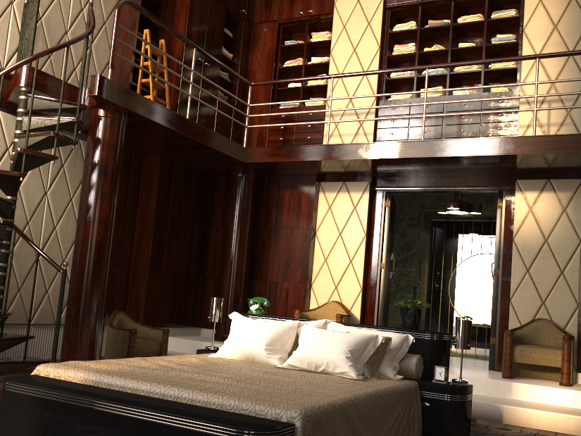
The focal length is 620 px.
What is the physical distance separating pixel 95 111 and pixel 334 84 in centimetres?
303

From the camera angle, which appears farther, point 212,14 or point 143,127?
point 212,14

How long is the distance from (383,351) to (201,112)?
13.6 feet

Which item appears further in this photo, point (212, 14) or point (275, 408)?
point (212, 14)

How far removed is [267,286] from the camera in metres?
7.05

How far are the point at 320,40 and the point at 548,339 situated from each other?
167 inches

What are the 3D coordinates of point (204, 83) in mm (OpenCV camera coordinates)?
(-965, -1508, 7049)

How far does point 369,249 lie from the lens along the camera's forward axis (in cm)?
682

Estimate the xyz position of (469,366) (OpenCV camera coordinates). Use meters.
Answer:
(1.83, 1.52, 6.36)

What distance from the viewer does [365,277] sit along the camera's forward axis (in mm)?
6718

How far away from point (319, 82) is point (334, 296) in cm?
254

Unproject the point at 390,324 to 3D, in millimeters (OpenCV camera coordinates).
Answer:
(1297, 1380, 8078)

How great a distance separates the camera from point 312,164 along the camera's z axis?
21.3 ft

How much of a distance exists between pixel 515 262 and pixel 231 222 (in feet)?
9.83

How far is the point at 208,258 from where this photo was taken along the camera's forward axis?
747 cm

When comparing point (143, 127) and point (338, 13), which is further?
point (338, 13)

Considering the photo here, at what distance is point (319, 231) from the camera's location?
22.9 feet

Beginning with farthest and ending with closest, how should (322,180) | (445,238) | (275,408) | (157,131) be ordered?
(445,238) → (322,180) → (157,131) → (275,408)

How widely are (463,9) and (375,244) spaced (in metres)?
2.77

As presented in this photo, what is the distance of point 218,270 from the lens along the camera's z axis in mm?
7382

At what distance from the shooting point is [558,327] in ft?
18.4

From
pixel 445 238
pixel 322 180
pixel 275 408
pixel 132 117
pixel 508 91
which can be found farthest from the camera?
pixel 445 238

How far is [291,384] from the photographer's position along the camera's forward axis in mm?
2984
